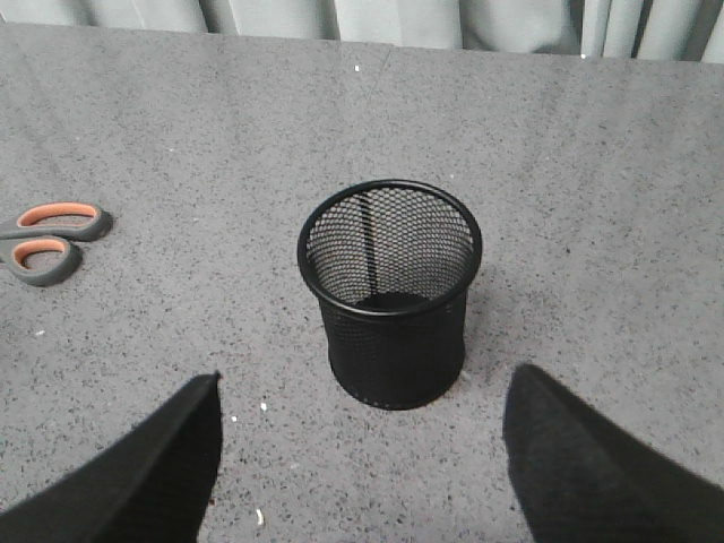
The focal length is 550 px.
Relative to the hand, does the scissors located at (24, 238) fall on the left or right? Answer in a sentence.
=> To line up with the scissors located at (24, 238), the gripper must shift left.
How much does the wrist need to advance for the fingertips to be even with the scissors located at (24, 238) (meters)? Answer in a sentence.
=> The fingertips would come level with the scissors located at (24, 238) after a forward move of 0.305 m.
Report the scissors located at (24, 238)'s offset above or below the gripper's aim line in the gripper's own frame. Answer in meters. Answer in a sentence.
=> The up/down offset of the scissors located at (24, 238) from the tool axis, in the tool frame, is 0.062 m down.
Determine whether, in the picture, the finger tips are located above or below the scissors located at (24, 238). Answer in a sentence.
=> The finger tips appear below the scissors located at (24, 238) in the picture.
